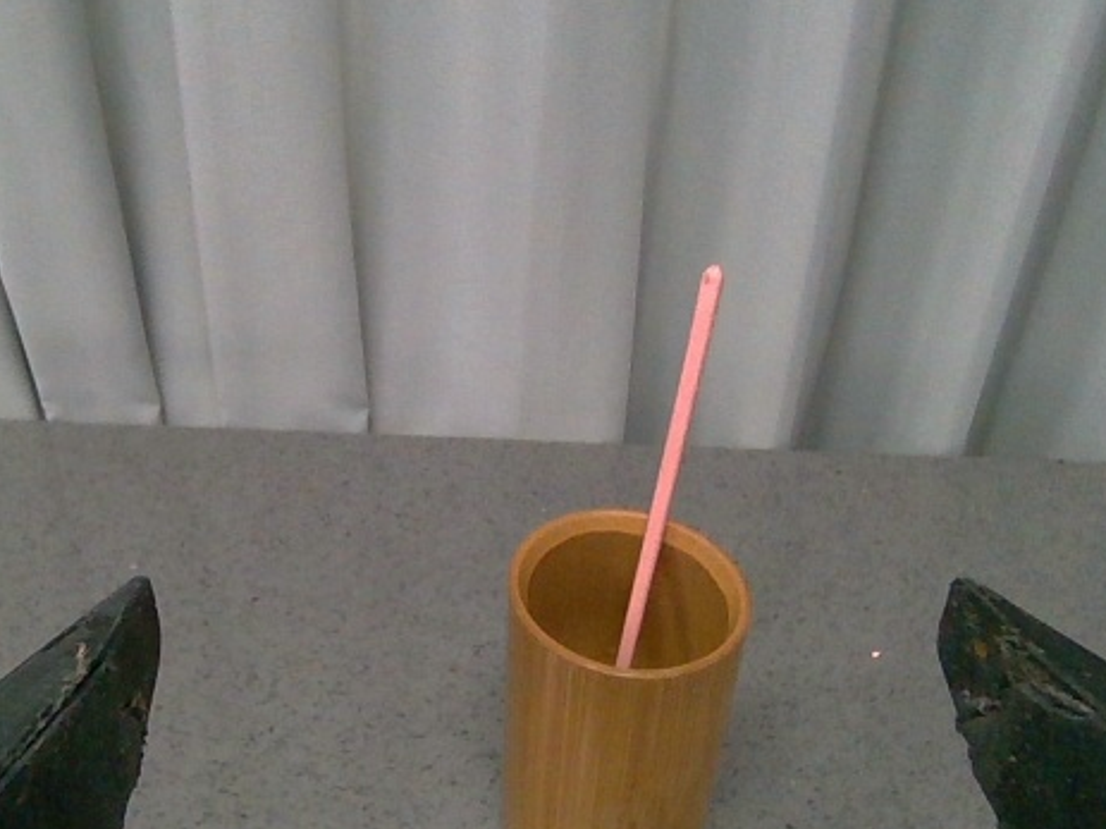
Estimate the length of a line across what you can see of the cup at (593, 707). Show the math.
True span ~ 7.5 cm
Edge pixels: (508, 705), (728, 711)
Apparent span = sqrt((728 - 508)**2 + (711 - 705)**2) = 220 px
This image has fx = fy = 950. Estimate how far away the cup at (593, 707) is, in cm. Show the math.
Depth = focal length * true span / apparent span = 950 * 7.5 / 220 = 32.4 cm
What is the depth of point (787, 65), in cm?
51.6
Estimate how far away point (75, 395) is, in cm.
63.6
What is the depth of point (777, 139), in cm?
53.6
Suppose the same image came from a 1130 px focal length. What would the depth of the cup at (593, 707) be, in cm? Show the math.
Depth = focal length * true span / apparent span = 1130 * 7.5 / 220 = 38.5 cm
